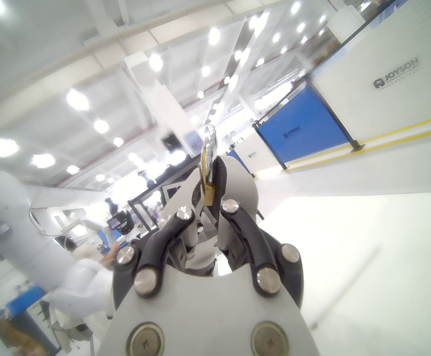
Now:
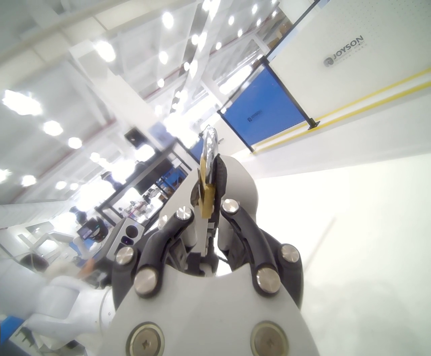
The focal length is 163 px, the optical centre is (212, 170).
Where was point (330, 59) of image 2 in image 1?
[381, 80]
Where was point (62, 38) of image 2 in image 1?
[119, 48]
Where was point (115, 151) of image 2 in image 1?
[151, 153]
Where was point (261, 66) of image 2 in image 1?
[303, 83]
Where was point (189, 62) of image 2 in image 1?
[230, 76]
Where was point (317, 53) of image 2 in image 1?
[366, 73]
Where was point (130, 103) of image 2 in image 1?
[171, 111]
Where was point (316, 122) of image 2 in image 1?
[361, 145]
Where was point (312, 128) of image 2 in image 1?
[356, 151]
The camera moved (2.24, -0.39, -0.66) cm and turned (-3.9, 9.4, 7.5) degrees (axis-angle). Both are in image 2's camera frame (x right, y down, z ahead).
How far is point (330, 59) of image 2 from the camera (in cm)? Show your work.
Same point in image 1: (381, 80)
Lens distortion: too large to triangulate
Depth ≈ 159.2 cm
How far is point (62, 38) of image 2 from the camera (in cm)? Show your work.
Same point in image 1: (119, 48)
Lens distortion: too large to triangulate
Depth ≈ 181.2 cm
